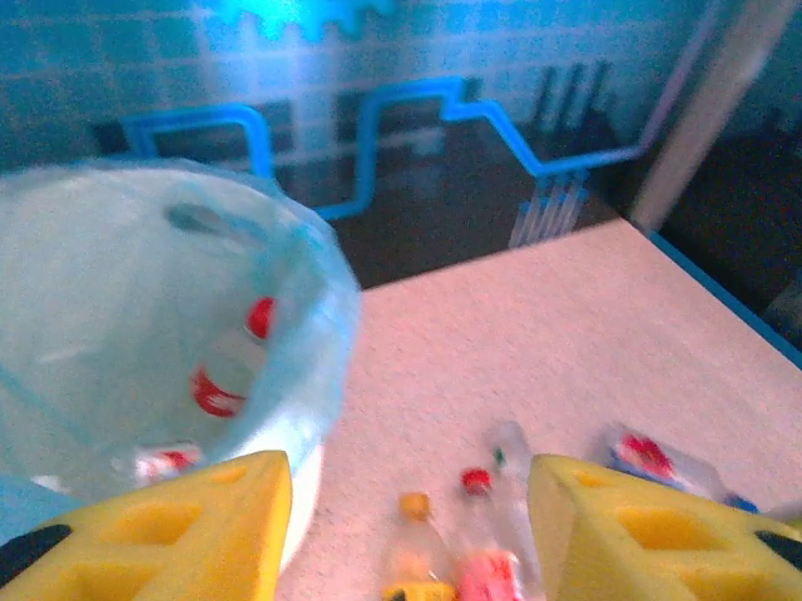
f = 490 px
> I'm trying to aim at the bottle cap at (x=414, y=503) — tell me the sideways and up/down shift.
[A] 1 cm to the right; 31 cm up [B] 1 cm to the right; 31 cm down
B
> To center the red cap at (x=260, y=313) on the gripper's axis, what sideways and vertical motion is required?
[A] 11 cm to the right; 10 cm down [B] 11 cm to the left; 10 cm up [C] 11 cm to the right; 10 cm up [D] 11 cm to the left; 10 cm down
D
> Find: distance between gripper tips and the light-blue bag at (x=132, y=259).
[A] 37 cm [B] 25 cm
A
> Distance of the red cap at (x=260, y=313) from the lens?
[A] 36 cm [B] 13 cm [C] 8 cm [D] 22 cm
A
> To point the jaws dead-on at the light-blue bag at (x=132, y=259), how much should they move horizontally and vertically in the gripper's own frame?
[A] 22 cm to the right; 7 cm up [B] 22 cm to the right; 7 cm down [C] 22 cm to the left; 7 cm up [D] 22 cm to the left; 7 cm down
D
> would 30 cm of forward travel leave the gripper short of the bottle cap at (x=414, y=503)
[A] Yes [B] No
B
